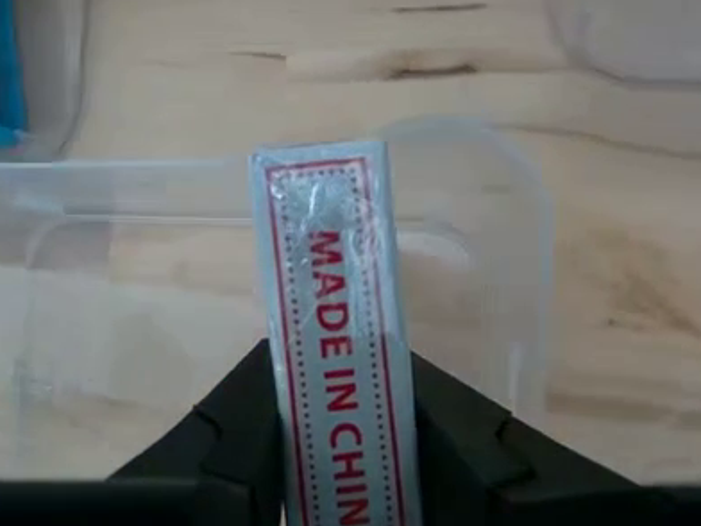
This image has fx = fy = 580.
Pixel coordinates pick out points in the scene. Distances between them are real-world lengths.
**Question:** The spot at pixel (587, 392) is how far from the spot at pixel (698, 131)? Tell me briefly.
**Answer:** Somewhere around 8 cm.

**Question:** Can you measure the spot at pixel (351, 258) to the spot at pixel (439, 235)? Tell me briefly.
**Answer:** roughly 11 cm

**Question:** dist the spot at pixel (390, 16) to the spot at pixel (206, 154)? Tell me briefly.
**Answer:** Somewhere around 8 cm.

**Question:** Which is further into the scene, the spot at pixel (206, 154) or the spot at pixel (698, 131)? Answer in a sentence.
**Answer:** It would be the spot at pixel (206, 154).

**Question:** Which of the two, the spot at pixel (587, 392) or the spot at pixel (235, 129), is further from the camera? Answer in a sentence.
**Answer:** The farther one is the spot at pixel (235, 129).

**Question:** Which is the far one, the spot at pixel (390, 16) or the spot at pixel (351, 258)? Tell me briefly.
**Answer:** Farther: the spot at pixel (390, 16)

